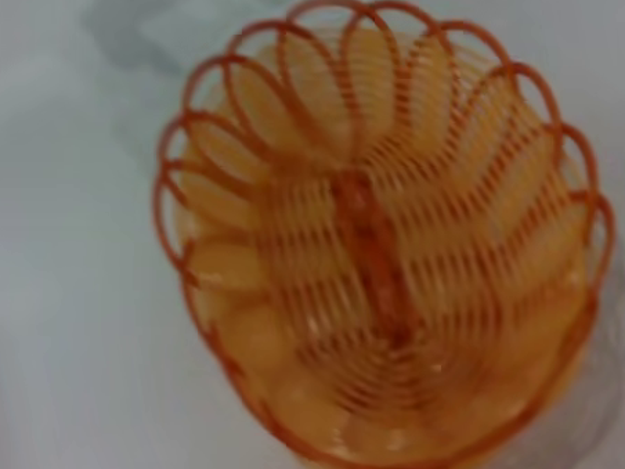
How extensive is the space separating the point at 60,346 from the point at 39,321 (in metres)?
0.02

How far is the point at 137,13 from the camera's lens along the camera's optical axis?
433 millimetres

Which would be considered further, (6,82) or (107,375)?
(6,82)

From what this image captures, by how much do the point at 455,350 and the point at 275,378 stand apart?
0.193ft

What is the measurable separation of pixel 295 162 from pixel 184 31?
140 mm

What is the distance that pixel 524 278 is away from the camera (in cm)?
27.4

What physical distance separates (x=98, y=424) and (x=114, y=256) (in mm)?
73

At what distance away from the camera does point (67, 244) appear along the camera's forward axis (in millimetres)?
349

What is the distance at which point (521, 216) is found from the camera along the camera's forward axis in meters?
0.28

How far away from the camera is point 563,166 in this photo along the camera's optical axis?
276mm

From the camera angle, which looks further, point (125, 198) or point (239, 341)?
point (125, 198)

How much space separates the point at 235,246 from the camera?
292mm

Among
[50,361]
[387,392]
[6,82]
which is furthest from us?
[6,82]

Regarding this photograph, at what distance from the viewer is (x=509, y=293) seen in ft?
0.91

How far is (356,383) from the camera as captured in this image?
0.884 feet

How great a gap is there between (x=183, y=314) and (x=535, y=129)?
0.15 m

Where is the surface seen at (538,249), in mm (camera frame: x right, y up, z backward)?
(73, -5, -274)

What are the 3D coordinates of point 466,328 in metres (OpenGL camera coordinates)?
(0.050, -0.031, -0.275)

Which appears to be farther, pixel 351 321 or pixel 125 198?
pixel 125 198

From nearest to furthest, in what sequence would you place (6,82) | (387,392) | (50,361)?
1. (387,392)
2. (50,361)
3. (6,82)

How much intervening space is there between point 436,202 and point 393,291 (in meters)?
0.04

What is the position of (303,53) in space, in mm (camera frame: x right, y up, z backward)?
(-3, 69, -320)

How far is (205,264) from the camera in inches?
11.12
